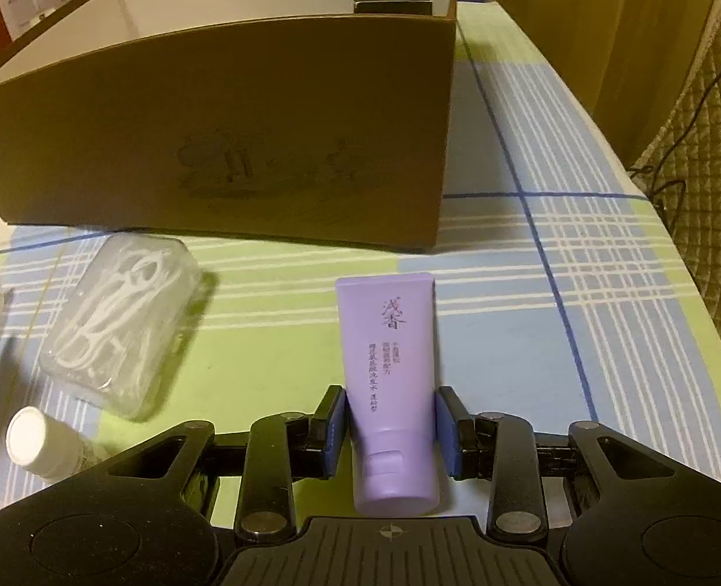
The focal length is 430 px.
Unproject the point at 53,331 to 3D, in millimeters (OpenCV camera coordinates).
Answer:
(-150, 18, 172)

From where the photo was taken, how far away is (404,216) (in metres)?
0.194

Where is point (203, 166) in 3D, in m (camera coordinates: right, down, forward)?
(-0.073, -0.058, 0.186)

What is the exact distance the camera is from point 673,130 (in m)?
0.570

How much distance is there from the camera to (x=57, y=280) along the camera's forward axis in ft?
0.742

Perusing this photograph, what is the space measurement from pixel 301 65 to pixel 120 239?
0.441ft

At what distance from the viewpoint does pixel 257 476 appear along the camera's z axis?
0.071 meters

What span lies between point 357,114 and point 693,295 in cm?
19.7

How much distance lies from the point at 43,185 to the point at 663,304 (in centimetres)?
36.6

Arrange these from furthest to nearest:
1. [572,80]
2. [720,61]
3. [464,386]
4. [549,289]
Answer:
[572,80] > [720,61] > [549,289] > [464,386]

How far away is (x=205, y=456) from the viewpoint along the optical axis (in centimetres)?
8.0

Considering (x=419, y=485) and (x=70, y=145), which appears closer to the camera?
(x=419, y=485)

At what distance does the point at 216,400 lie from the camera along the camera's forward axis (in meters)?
0.176

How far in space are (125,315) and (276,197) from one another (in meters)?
0.089

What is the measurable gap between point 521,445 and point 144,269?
7.01 inches

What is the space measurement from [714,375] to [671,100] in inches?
30.40

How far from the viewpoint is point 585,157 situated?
25.1 centimetres

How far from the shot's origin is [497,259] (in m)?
0.208

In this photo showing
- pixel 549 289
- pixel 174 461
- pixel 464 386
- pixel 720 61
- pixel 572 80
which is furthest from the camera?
pixel 572 80

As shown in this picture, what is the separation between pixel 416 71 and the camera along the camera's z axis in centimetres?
13.2

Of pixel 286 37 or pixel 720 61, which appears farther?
pixel 720 61

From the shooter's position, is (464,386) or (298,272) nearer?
(464,386)

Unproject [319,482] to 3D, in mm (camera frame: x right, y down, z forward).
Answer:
(-15, 67, 144)
